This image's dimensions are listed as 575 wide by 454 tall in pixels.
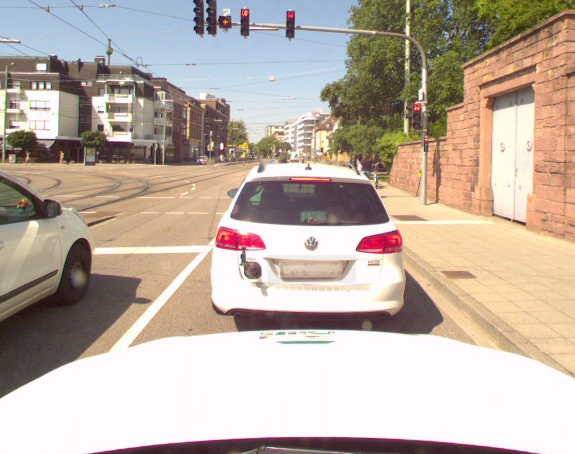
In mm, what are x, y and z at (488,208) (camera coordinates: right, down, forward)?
(4897, -491, 11375)

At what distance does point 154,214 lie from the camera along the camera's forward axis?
1199 cm

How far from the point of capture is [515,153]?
1010cm

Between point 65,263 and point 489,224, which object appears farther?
point 489,224

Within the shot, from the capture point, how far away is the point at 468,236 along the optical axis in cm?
842

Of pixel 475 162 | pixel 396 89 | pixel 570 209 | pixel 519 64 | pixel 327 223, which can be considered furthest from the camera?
pixel 396 89

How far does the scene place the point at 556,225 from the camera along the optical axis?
8.11m

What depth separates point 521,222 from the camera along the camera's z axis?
1022 centimetres

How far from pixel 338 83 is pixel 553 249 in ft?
64.6

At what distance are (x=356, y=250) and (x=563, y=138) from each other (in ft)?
19.6

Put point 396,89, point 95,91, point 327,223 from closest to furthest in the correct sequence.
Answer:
point 327,223 < point 396,89 < point 95,91

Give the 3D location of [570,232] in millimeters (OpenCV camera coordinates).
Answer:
(4709, 64, 7820)

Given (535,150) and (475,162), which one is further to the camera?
(475,162)

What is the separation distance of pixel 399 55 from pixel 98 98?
55.9 meters

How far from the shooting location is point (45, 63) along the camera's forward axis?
6558cm

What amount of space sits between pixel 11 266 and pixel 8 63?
76994mm

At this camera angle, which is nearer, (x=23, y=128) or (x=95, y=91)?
(x=23, y=128)

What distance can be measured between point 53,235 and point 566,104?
7.91m

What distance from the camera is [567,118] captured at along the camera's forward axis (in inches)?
302

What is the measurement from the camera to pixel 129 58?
695 inches

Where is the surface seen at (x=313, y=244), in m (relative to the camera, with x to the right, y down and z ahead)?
(0.20, 0.12, 3.74)

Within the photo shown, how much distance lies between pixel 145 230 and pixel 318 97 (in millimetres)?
21657

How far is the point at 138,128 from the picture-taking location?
69652 millimetres
